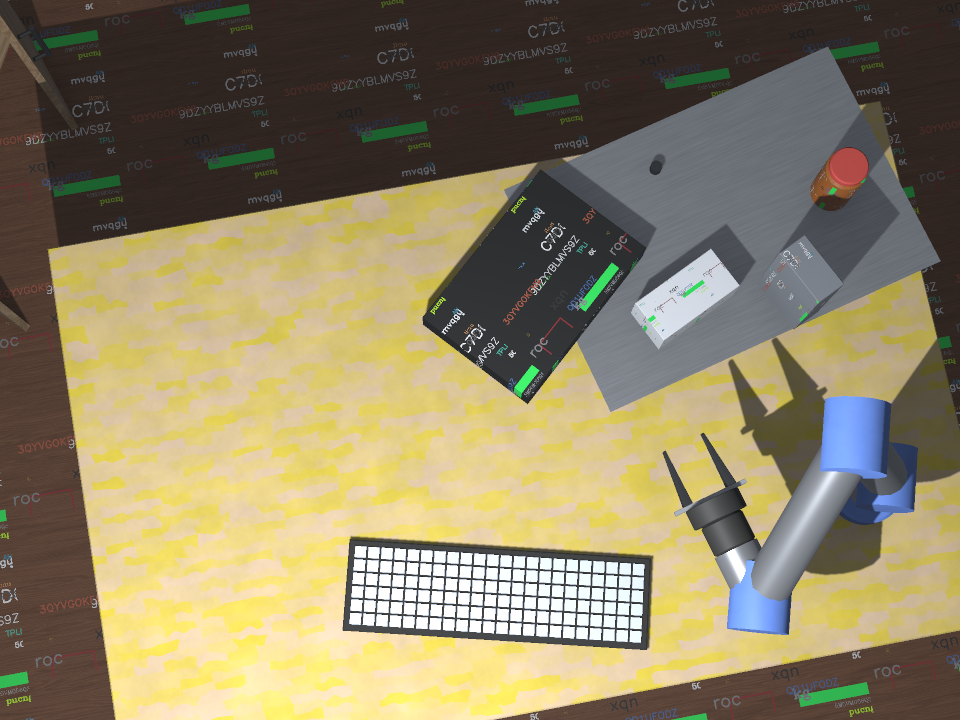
How far is the spot at column 820, row 138 from where the picture was taken, in metres? ~2.55 m
Could you work out the distance between the jar located at column 839, row 179 and the keyboard located at column 497, row 594, in metres? ~0.77 m
What depth would a depth sensor at the camera report for the keyboard located at column 497, row 594, in metres? ~2.41 m
Could you estimate how far the box located at column 684, row 298 is from the camera, in metres? ~2.43 m
